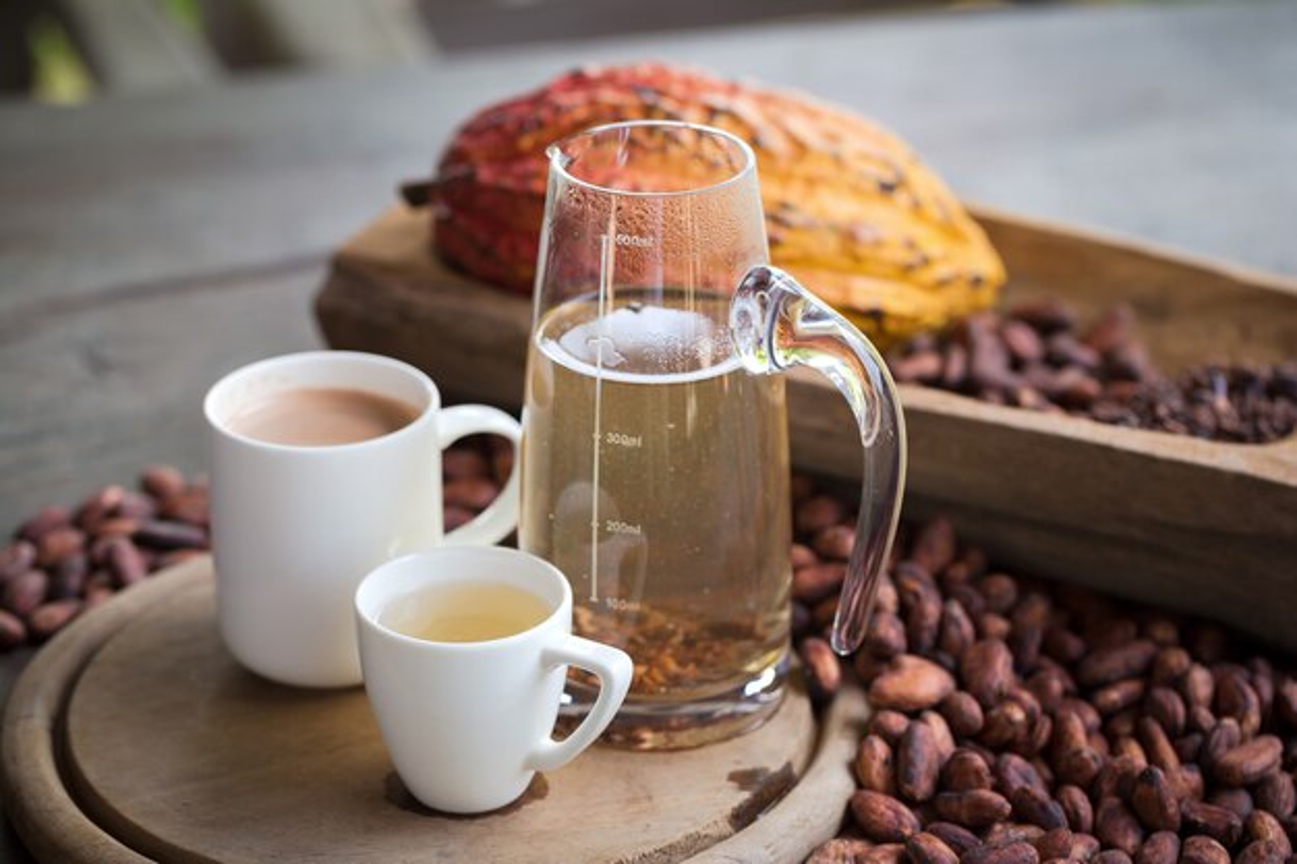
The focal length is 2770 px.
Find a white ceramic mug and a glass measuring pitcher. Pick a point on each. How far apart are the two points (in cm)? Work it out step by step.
White ceramic mug: pixel (328, 512), depth ≈ 82.2 cm
Glass measuring pitcher: pixel (680, 427), depth ≈ 79.7 cm
Difference in the image plane ≈ 10.7 cm
Depth difference = 82.2 - 79.7 = 2.5 cm
Total distance = sqrt(difference in the image plane^2 + depth difference^2) = sqrt(10.7^2 + 2.5^2) = 11.0 cm
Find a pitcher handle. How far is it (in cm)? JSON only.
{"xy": [875, 407], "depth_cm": 78.8}
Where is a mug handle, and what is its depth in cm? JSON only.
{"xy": [508, 494], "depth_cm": 88.2}
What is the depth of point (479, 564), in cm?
80.6
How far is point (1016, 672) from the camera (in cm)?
88.1
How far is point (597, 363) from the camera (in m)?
0.798
